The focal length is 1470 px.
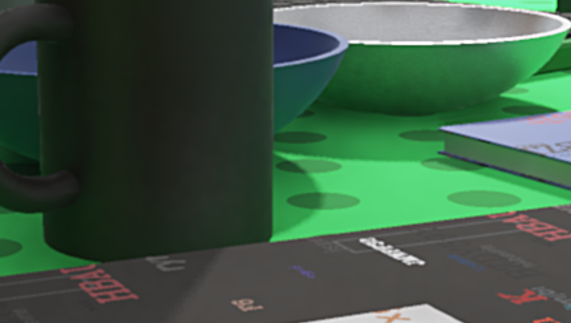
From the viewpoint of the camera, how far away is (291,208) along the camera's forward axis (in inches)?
18.21

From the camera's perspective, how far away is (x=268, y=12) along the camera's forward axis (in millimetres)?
408

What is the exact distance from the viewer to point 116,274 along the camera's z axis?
1.097 ft

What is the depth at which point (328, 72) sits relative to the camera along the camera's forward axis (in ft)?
1.674

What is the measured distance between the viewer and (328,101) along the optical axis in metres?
0.623

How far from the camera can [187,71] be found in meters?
0.389

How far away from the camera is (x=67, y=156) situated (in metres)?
0.401

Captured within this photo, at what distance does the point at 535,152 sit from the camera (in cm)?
49.9
